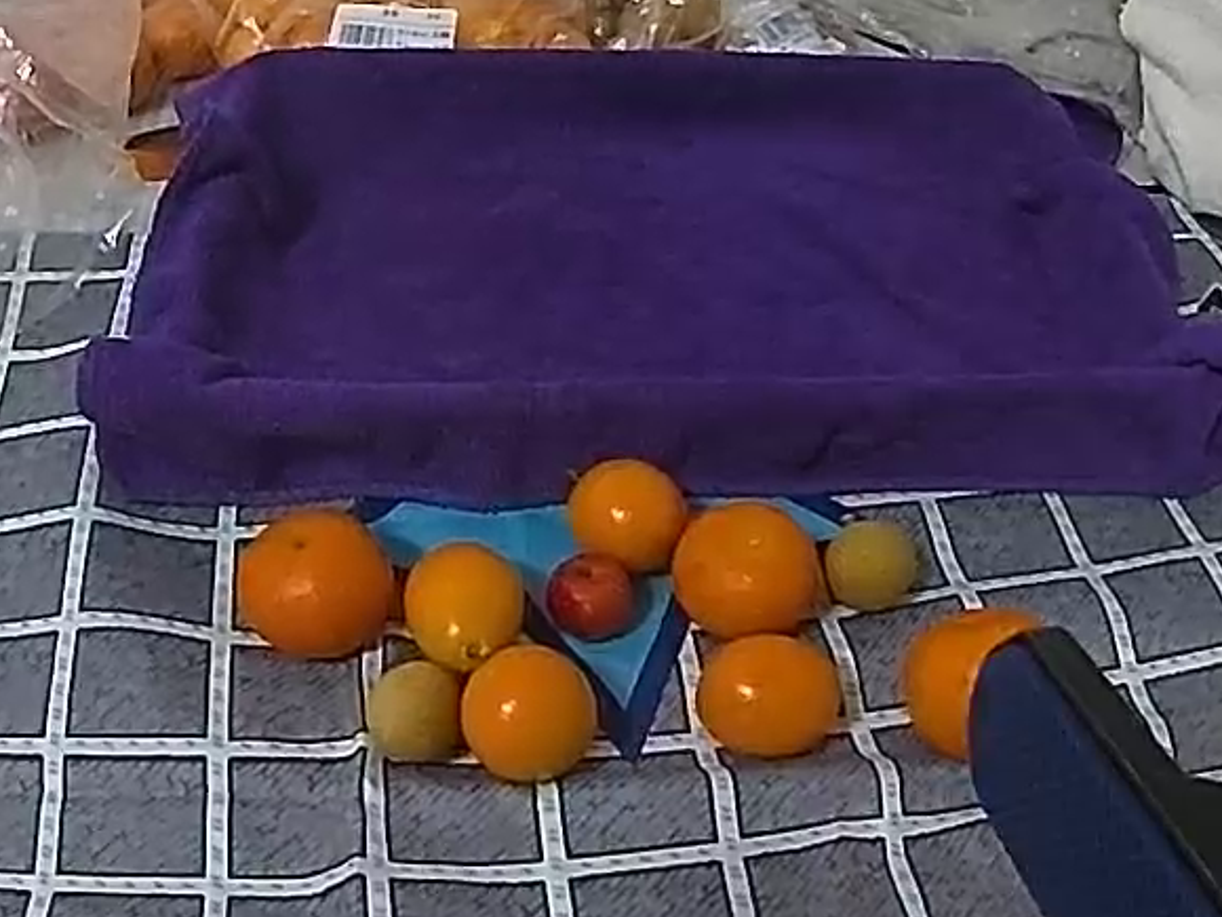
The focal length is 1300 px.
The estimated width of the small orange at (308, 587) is 4cm.
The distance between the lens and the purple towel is 46cm.
